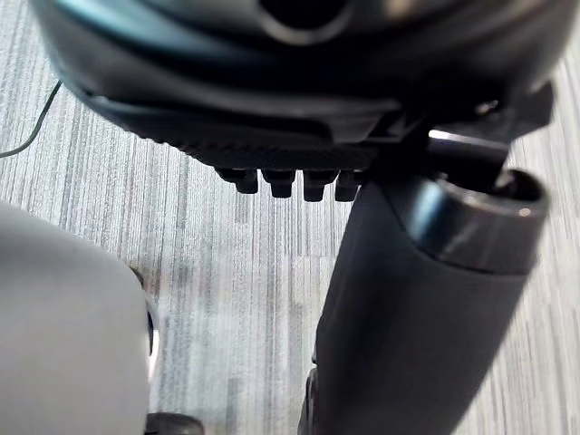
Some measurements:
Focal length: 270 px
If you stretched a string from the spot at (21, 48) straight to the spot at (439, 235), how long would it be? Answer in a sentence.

The 3D distance between the spot at (21, 48) and the spot at (439, 235) comes to 79.9 cm.

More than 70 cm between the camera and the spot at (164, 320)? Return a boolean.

false

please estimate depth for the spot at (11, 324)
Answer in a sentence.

Looking through the camera, the spot at (11, 324) is about 13.0 cm away.

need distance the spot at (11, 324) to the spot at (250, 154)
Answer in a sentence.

The actual distance between the spot at (11, 324) and the spot at (250, 154) is close to 16.0 cm.

